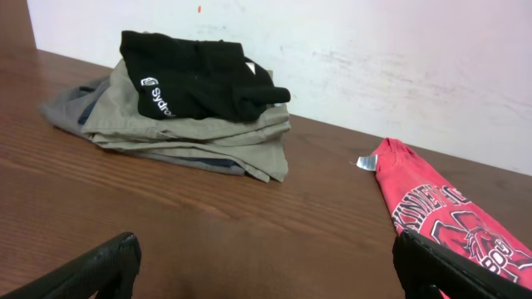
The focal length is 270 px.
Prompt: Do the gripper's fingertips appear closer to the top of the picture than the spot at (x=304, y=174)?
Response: No.

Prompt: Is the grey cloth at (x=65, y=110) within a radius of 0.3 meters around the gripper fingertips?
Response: No.

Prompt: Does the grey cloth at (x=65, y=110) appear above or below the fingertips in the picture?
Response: Above.

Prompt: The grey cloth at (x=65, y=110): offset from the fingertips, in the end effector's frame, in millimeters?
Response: Left by 282 millimeters, down by 42 millimeters, forward by 286 millimeters.

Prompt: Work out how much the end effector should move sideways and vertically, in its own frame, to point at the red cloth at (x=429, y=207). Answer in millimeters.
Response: Right by 255 millimeters, down by 195 millimeters.

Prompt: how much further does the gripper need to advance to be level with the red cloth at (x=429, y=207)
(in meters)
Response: 0.271 meters.

